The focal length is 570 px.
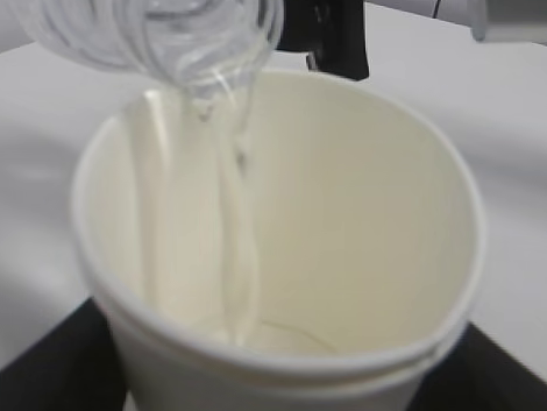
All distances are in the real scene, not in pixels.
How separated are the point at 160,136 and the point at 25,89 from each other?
0.314 m

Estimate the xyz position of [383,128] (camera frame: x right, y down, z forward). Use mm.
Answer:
(23, -16, 121)

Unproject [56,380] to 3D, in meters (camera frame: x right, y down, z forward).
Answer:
(-0.031, 0.024, 0.083)

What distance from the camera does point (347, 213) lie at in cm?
13.3

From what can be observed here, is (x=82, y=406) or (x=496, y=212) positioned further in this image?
(x=496, y=212)

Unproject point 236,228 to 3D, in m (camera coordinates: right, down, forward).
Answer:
(-0.009, 0.006, 0.142)

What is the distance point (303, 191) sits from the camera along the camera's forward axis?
5.37 inches

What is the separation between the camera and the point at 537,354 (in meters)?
0.236

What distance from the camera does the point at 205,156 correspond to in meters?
0.126

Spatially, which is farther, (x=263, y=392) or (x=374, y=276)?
(x=374, y=276)

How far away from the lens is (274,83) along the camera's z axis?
0.402 ft

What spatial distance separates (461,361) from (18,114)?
330 mm

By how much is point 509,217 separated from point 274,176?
0.717 ft

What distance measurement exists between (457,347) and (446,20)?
592 millimetres

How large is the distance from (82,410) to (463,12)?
0.609 m

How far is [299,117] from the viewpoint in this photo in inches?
4.99

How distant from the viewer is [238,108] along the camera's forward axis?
0.406 feet

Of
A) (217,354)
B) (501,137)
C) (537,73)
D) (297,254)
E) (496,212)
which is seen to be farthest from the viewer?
(537,73)

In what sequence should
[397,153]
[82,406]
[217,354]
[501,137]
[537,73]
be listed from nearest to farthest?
1. [217,354]
2. [82,406]
3. [397,153]
4. [501,137]
5. [537,73]

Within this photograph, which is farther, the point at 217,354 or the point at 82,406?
the point at 82,406

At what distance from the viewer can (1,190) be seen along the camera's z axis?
288 millimetres

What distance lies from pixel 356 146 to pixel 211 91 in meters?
0.034

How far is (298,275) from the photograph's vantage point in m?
0.149
